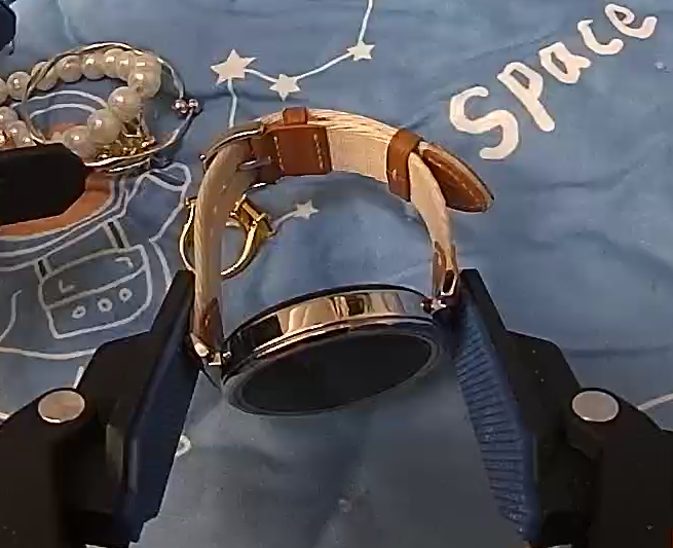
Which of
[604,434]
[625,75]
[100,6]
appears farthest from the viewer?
[100,6]

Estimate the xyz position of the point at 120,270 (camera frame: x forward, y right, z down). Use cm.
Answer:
(16.0, -5.6, 0.1)

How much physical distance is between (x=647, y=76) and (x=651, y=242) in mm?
51

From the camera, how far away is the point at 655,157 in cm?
14.9

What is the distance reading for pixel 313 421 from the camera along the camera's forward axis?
13.9 cm

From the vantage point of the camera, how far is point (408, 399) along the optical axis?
0.454 ft

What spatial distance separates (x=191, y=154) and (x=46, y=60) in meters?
0.08

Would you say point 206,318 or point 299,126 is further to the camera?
point 299,126

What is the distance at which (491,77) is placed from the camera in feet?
0.55

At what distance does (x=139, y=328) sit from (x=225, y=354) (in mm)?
55

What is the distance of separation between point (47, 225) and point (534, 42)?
0.15 m

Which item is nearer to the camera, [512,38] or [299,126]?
[299,126]

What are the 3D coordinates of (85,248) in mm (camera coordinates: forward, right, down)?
(163, -68, -5)

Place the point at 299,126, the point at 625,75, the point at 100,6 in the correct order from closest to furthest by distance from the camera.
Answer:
the point at 299,126 < the point at 625,75 < the point at 100,6

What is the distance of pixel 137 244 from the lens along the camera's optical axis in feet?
0.54

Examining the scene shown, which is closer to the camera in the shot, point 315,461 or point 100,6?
point 315,461

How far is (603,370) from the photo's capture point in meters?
0.13

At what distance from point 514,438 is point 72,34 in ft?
0.65

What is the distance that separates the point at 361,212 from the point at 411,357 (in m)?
0.06

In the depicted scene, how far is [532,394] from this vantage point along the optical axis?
0.09 metres

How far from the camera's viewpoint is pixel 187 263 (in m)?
0.16

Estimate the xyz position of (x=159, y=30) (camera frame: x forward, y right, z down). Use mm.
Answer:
(193, -59, -79)

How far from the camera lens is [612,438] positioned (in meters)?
0.07
